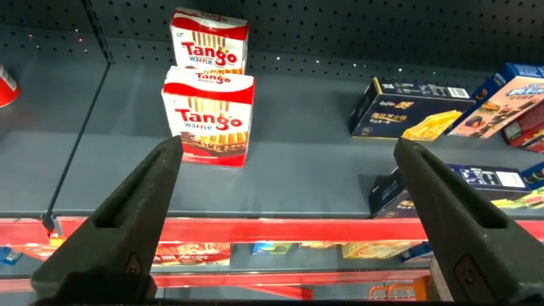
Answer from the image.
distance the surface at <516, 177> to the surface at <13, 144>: 69.4 centimetres
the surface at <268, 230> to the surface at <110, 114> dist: 32.1 centimetres
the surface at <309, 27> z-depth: 49.4 centimetres
